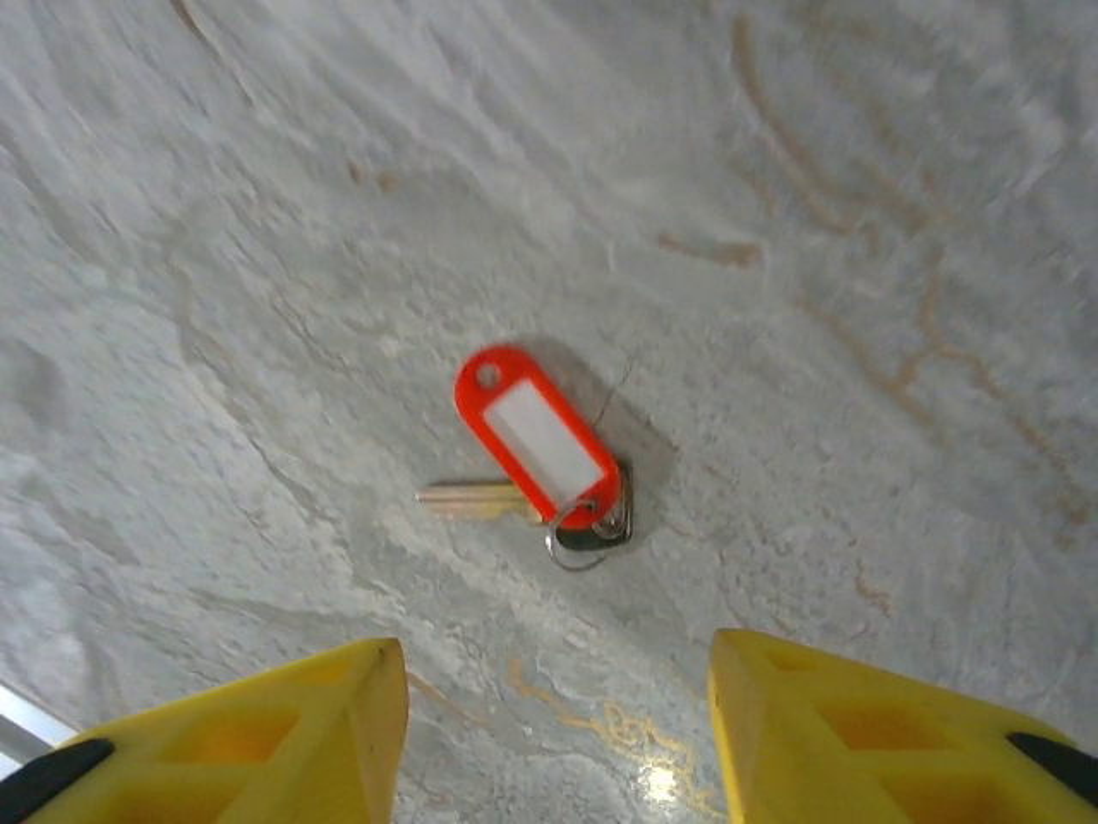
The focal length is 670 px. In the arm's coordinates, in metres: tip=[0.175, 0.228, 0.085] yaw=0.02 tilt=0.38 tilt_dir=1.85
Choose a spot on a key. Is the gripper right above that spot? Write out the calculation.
Key: at (472, 498)
Going straight down, the gripper lands at: (585, 537)
Gap right in the image: about -0.028 m
Gap up in the image: about 0.009 m
Image right, in the arm's axes = (cos(yaw), sin(yaw)) = (cos(0.02), sin(0.02)) = (1.000, 0.020)
Image up, in the arm's axes = (-sin(yaw), cos(yaw)) = (-0.020, 1.000)
Move = gap right * image right + gap up * image up = -0.028 * (1.000, 0.020) + 0.009 * (-0.020, 1.000) = (-0.028, 0.008) m
Target = tip + move = (0.175, 0.228) + (-0.028, 0.008) = (0.147, 0.236) m
Distance to move = sqrt((-0.028)^2 + 0.008^2) = 0.029 m
Lined up (within 0.02 m)? 0.029 >= 0.02, so no
